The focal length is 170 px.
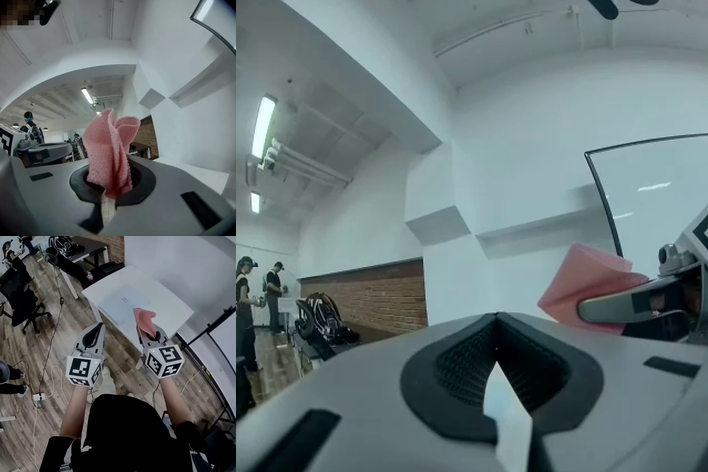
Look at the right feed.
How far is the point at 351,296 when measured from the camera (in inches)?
76.77

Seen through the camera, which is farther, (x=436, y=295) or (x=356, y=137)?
(x=356, y=137)

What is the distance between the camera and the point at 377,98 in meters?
0.70

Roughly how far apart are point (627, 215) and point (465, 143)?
1180mm

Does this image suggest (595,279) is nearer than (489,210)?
Yes

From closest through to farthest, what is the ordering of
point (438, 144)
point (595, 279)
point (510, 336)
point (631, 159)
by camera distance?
1. point (510, 336)
2. point (595, 279)
3. point (631, 159)
4. point (438, 144)

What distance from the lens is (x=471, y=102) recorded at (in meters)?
1.32

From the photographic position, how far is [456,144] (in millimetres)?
1108

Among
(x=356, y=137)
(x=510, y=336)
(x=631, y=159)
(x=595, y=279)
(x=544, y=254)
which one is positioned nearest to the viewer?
(x=510, y=336)

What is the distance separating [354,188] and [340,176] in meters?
0.32

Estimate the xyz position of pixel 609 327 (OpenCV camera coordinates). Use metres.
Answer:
(0.140, 0.097, 0.127)

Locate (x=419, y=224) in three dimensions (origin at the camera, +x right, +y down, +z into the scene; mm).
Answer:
(-343, -75, 1072)

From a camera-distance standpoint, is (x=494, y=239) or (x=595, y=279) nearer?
(x=595, y=279)

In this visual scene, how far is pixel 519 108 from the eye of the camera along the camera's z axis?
106.2 cm

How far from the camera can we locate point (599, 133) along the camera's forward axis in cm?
76.9

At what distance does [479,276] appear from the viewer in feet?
3.18

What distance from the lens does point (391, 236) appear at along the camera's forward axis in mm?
1486

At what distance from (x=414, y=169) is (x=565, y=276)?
1.27 meters

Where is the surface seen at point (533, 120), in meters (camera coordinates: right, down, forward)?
(0.419, -0.830, 0.990)

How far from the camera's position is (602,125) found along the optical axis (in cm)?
76.2

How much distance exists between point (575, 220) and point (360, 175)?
8.842 ft

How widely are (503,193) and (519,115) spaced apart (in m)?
0.66

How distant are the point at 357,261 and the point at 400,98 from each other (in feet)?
5.54
